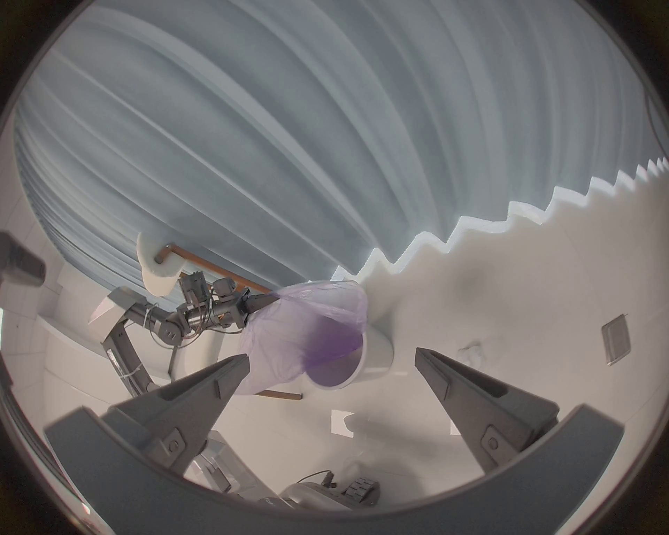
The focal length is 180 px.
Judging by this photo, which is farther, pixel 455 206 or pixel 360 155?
pixel 455 206

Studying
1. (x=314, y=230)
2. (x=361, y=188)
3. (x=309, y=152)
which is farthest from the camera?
(x=314, y=230)

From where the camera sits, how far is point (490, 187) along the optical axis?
0.409m

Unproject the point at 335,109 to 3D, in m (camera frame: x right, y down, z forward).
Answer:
(0.005, -0.378, 0.344)

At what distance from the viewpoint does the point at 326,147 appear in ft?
1.340

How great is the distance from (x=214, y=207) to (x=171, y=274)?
0.862 ft

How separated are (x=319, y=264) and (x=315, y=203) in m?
0.311

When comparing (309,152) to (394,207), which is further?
(394,207)

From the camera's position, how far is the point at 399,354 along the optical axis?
55.5 centimetres

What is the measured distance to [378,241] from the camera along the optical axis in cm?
62.6

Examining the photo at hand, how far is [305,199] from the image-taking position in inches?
22.03

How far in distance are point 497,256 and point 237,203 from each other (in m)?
0.902

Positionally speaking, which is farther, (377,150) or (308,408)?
(308,408)

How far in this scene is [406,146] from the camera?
14.37 inches

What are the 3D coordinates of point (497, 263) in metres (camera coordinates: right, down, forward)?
(0.538, -0.017, 0.467)

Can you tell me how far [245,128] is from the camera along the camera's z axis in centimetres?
37.6

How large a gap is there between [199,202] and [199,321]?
39.5 centimetres

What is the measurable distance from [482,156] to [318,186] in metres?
0.479

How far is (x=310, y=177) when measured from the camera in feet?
1.673

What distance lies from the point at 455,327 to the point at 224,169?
83.0 cm

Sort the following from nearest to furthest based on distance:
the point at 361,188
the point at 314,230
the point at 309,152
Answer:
1. the point at 309,152
2. the point at 361,188
3. the point at 314,230

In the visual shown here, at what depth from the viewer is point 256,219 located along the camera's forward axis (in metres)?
0.613

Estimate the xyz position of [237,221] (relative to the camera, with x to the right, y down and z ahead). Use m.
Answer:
(-0.344, -0.169, 0.586)
